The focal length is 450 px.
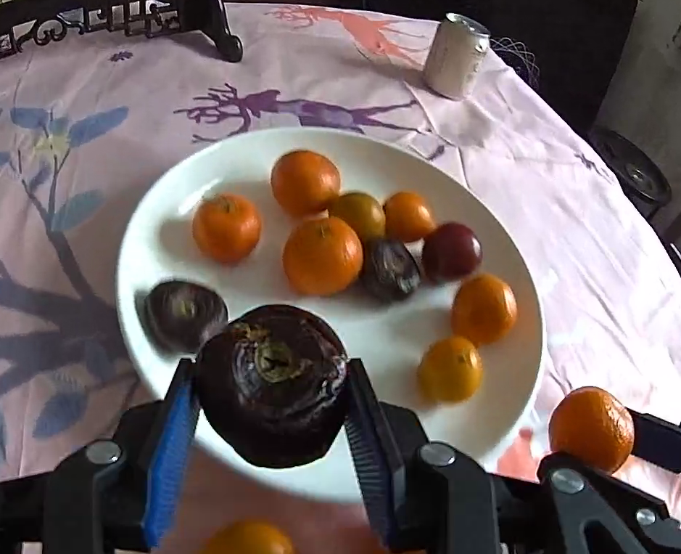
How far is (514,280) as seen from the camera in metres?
0.29

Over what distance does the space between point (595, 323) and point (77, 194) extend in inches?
15.95

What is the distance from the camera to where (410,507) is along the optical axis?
74 mm

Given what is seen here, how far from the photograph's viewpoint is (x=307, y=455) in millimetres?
110

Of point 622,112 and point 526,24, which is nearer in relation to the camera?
point 526,24

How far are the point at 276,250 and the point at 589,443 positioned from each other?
20.9cm

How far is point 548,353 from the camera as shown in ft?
0.95

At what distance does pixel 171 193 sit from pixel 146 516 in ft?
0.74

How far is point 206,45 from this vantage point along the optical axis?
17.42 inches

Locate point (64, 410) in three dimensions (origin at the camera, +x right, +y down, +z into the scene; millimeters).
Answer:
(-139, 71, 189)

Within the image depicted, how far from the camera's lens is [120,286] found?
7.90 inches

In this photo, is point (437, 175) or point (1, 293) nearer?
point (1, 293)

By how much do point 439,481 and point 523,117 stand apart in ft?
1.70

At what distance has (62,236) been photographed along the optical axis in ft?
0.82

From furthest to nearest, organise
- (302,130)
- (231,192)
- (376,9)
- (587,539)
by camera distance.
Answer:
(376,9) → (302,130) → (231,192) → (587,539)

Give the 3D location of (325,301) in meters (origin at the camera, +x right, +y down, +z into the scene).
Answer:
(-0.008, 0.015, 0.265)

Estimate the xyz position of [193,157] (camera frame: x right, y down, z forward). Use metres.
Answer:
(-0.094, -0.077, 0.271)

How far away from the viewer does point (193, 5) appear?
0.42 metres

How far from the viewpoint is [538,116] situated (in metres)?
0.50

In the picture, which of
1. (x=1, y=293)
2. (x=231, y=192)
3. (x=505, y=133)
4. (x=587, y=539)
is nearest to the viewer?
(x=587, y=539)

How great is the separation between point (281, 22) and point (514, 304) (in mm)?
476

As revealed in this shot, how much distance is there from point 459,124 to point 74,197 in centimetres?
37.4

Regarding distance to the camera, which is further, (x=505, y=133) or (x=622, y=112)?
(x=622, y=112)
